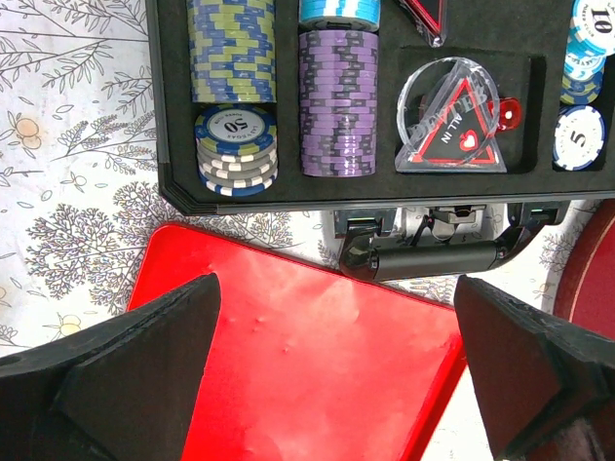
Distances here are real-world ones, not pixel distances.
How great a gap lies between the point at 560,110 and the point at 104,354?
0.892ft

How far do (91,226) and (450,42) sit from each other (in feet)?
0.749

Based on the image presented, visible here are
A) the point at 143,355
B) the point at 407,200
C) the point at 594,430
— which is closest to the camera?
the point at 594,430

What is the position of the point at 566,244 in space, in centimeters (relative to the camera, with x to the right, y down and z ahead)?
(21.2, 1.1, 32.3)

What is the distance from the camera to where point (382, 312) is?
1.003 feet

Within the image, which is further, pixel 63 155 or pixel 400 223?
pixel 400 223

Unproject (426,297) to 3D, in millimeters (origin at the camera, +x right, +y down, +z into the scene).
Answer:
(90, 51, 310)

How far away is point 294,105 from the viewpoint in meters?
0.211

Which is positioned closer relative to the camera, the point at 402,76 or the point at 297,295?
the point at 402,76

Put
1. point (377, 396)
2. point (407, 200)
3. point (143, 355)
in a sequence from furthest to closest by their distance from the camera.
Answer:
point (377, 396) → point (407, 200) → point (143, 355)

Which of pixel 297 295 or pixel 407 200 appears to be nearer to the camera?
pixel 407 200

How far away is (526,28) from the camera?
0.727 feet

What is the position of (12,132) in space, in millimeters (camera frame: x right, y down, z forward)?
(-159, -53, 240)

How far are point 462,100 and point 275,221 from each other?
135mm

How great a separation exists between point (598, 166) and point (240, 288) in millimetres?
248

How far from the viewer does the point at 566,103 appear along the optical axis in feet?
0.813

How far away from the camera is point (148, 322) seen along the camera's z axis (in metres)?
0.101

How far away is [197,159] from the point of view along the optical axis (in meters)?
0.213

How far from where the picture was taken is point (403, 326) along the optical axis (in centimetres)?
31.2

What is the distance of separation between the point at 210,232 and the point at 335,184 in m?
0.089

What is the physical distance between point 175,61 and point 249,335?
0.177 metres

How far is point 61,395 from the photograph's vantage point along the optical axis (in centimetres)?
7.0

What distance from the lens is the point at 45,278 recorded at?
26.0 cm
